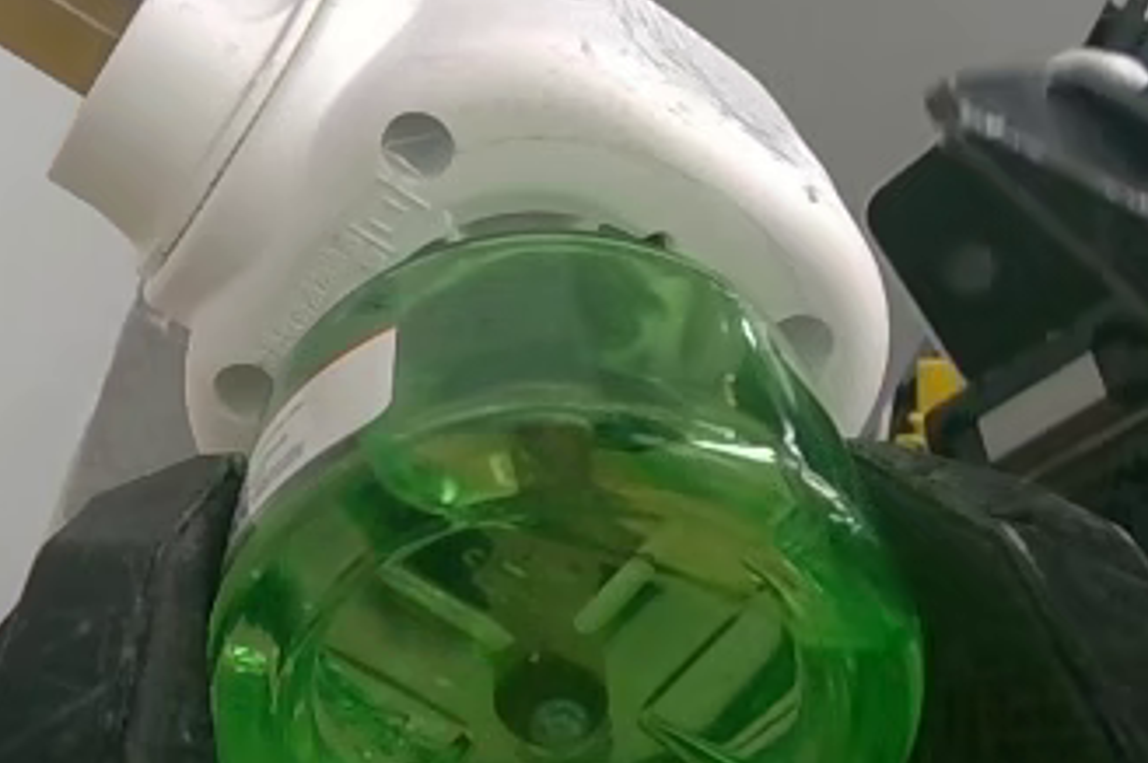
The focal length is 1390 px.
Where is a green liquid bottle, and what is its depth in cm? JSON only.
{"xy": [565, 638], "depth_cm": 8.3}
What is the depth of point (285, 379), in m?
0.10
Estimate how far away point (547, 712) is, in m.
0.08
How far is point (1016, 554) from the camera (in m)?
0.07
